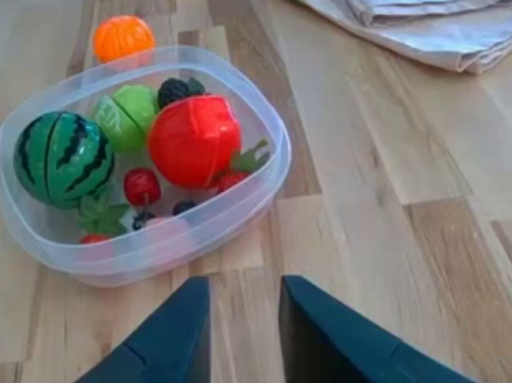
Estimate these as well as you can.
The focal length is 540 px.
- Hmm, which would you say is smaller in real life, the striped melon or the green apple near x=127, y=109?
- The green apple.
- How far should the striped melon near x=65, y=153 move left/right, up/down and forward/back, in the camera's frame, to reach where the green apple near x=127, y=109 is?
- Right: 3.2 centimetres, up: 3.0 centimetres, forward: 2.5 centimetres.
